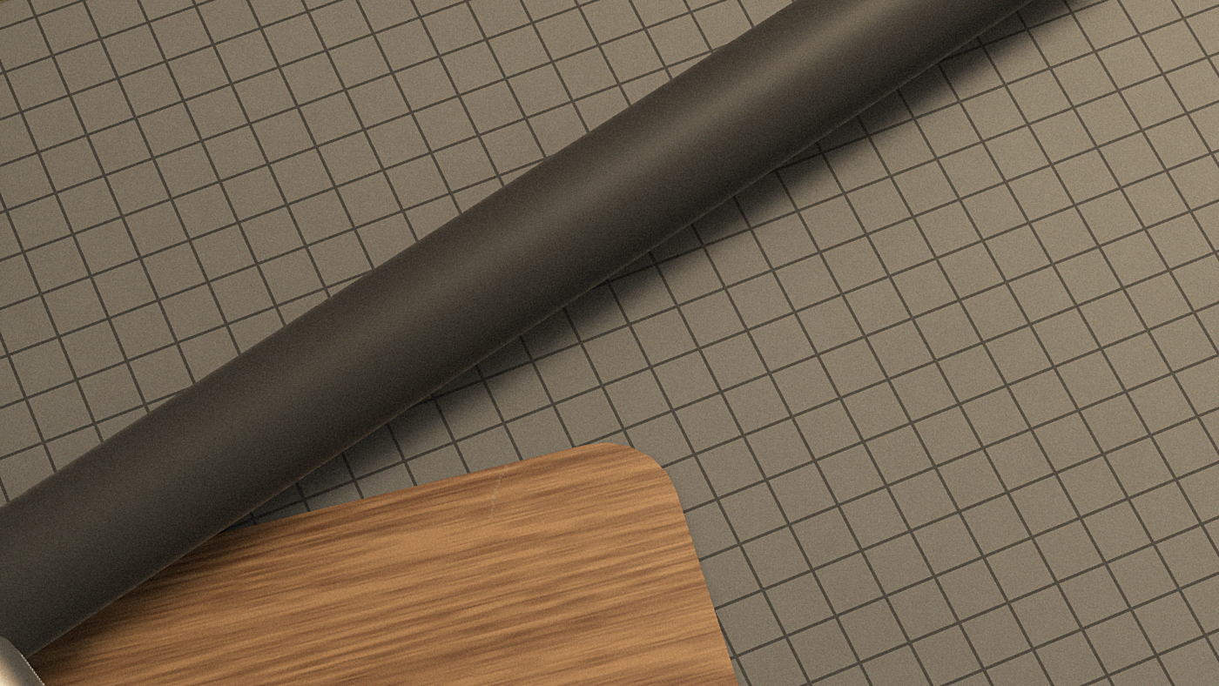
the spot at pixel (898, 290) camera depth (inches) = 26
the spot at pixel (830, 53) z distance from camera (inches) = 26
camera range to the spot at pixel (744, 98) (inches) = 26
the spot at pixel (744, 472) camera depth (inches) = 25
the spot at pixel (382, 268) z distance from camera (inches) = 25
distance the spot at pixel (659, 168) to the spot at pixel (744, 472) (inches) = 2
